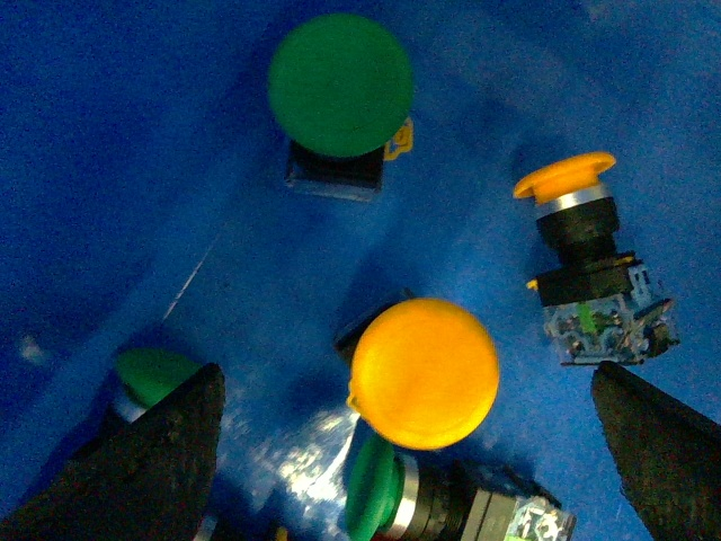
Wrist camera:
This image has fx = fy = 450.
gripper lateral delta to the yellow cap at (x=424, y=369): right: 7 mm
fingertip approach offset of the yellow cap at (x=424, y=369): 8 mm
